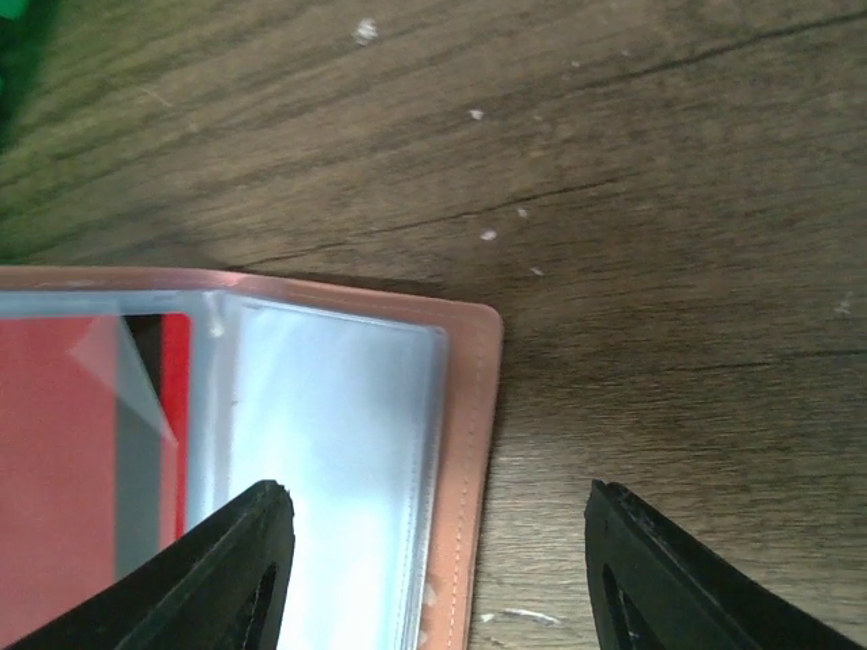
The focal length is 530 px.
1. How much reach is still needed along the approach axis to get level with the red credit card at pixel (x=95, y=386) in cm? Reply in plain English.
Close to 3.5 cm.
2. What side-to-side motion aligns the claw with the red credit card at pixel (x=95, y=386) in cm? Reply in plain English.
Close to 8.3 cm left.
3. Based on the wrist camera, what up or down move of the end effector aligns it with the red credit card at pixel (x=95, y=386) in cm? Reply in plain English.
Jog 0.5 cm up.
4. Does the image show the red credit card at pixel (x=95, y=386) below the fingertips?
No.
